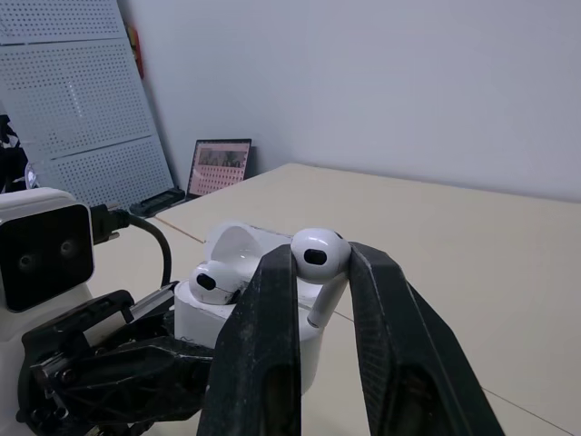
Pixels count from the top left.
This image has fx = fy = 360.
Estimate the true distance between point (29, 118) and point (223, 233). 121.1 cm
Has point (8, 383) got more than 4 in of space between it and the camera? yes
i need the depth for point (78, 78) 110.0 cm
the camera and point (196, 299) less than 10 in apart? yes
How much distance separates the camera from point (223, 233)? 12.9 cm
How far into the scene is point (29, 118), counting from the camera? 102.9 cm
